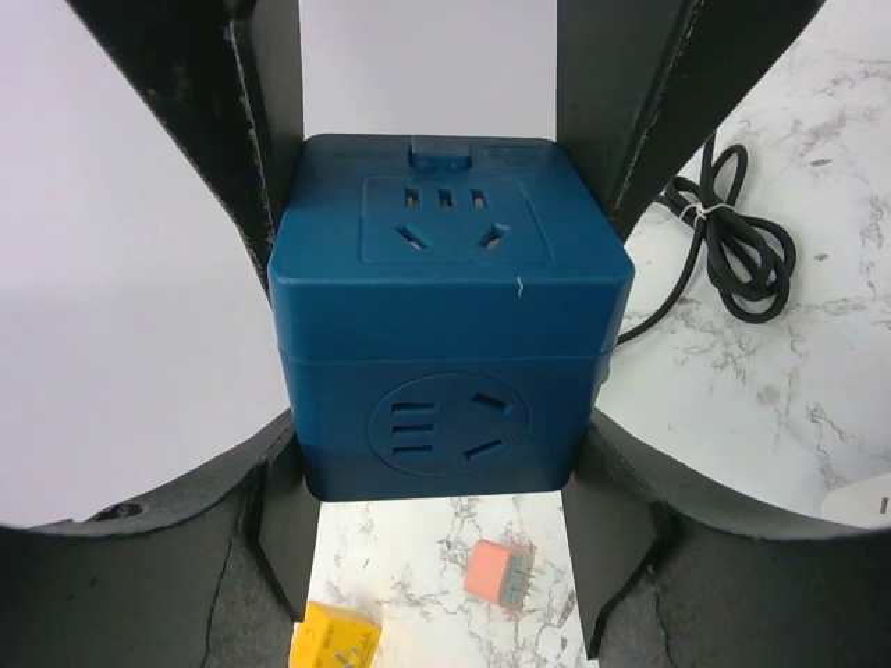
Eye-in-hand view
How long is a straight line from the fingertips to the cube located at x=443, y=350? 6.0 cm
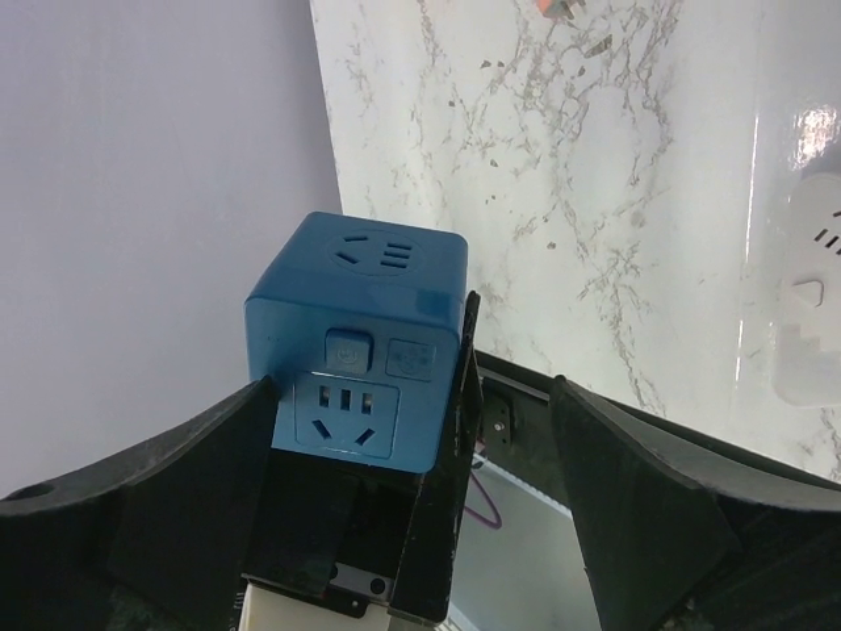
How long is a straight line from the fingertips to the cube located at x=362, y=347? 2.2 cm
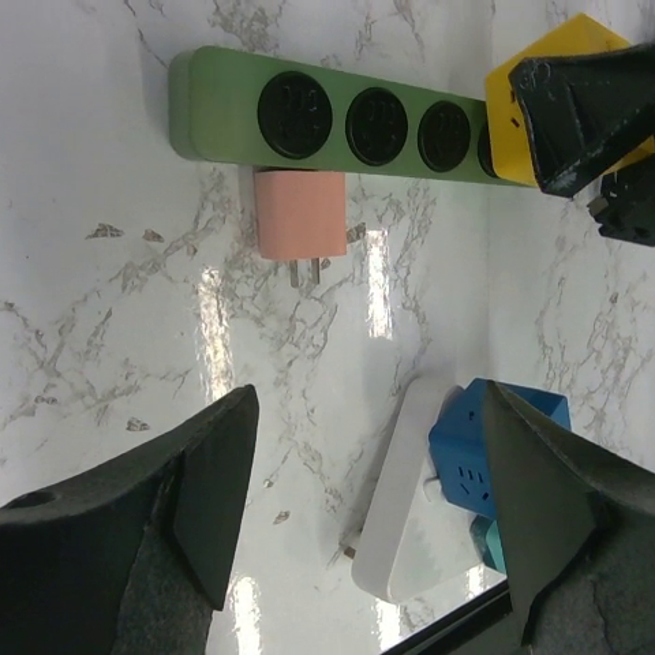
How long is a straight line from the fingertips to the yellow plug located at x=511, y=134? 18.4 cm
